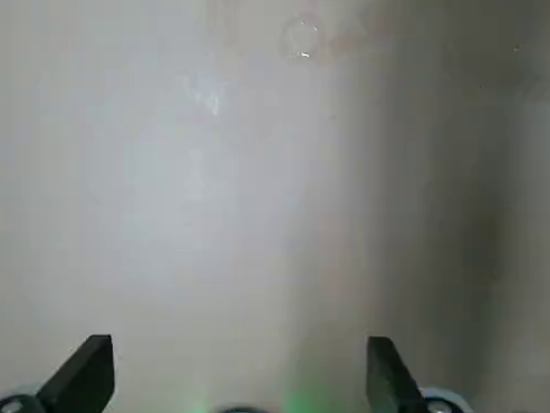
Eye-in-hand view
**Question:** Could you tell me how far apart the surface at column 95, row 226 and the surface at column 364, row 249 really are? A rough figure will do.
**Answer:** Around 39 centimetres, point to point.

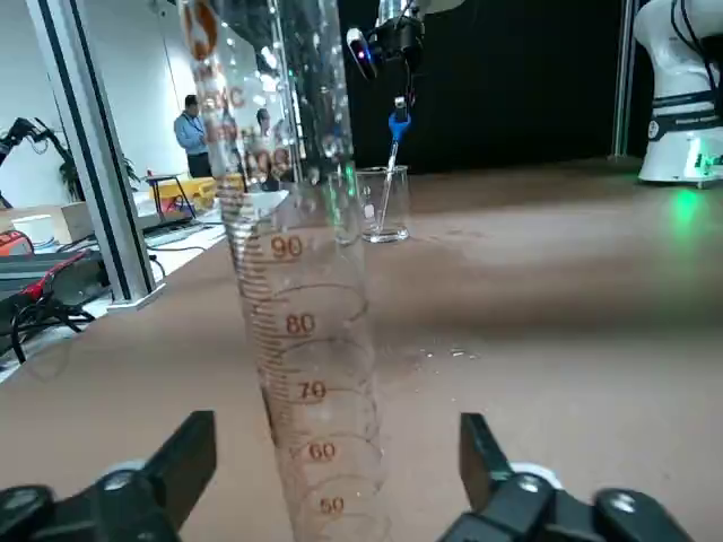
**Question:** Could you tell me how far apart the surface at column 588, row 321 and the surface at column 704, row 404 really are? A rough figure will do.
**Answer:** Around 13 centimetres, point to point.

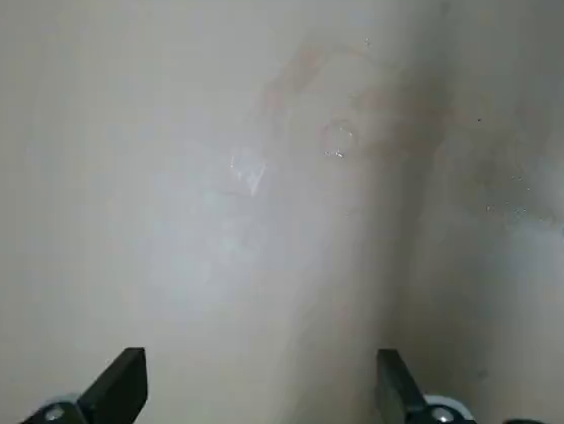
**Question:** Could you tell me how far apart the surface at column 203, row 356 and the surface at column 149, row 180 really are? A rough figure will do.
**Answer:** Around 30 centimetres, point to point.

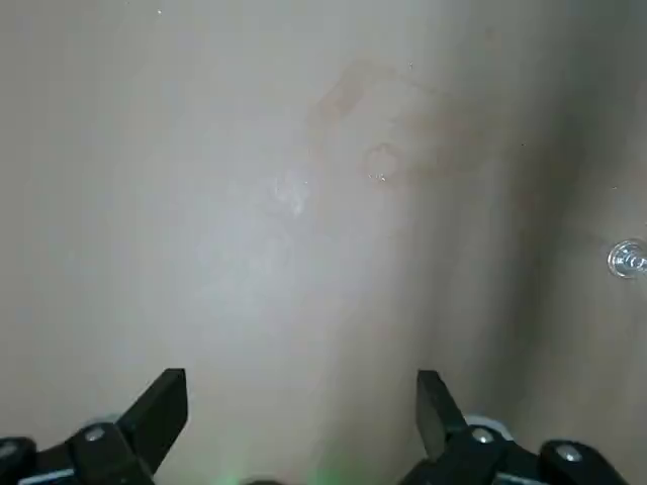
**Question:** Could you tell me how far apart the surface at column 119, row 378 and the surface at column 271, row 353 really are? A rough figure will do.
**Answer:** Around 27 centimetres, point to point.

